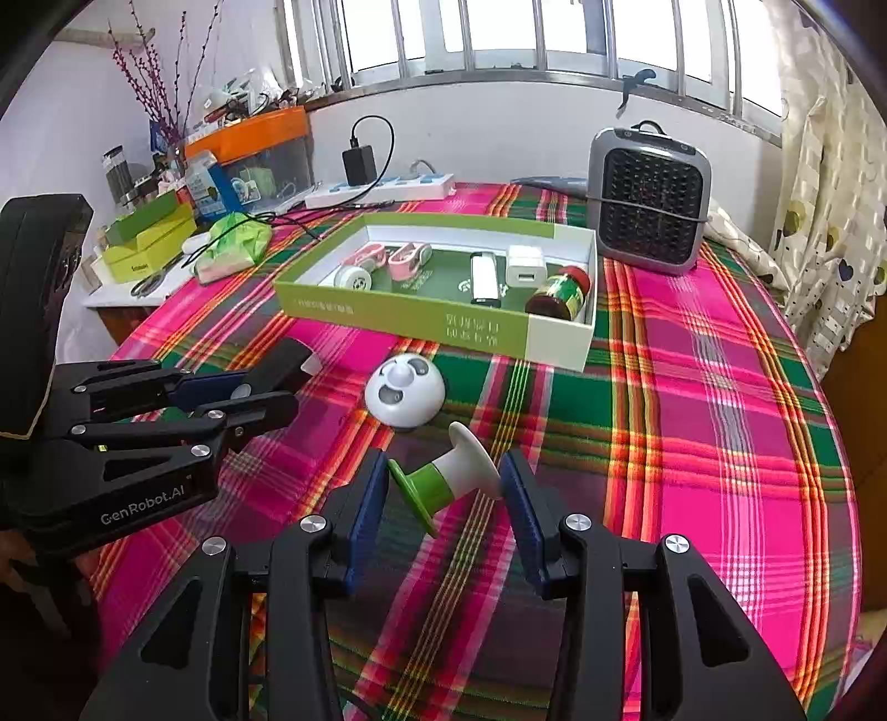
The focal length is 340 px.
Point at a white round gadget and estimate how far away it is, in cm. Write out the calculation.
Position in the image: (404, 391)
Opposite edges: (378, 420), (434, 363)
Apparent size = √((434 − 378)² + (420 − 363)²) = 80 px
Actual size ≈ 4.3 cm
Depth = focal length × actual size ÷ apparent size = 340 × 4.3 ÷ 80 = 18.3 cm
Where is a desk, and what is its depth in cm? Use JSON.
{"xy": [720, 422], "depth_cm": 15.2}
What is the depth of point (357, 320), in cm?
23.7
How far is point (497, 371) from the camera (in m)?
0.202
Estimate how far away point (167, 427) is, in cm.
9.4
